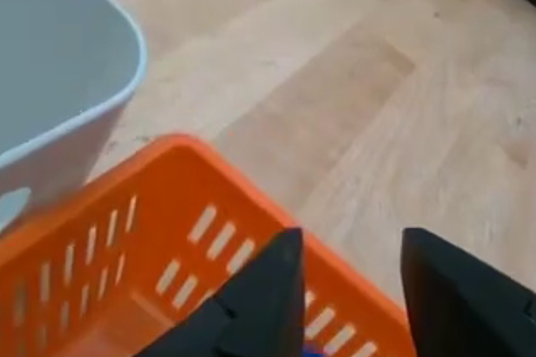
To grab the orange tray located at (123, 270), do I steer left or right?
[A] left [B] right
A
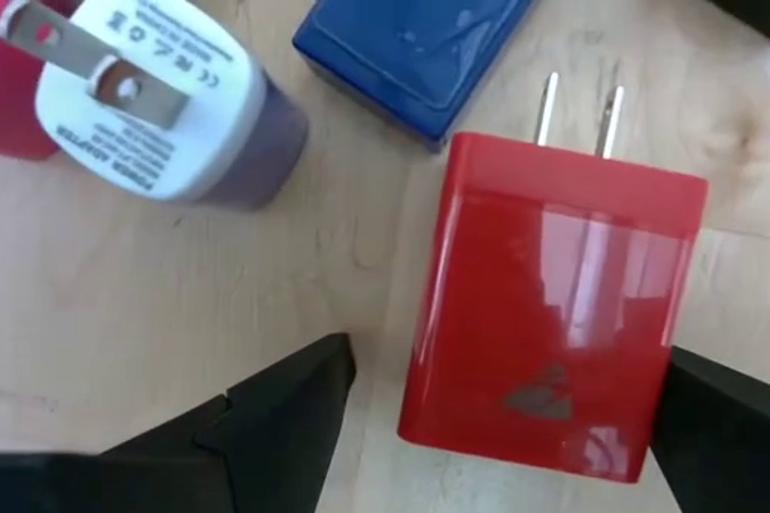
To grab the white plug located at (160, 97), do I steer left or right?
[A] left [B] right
A
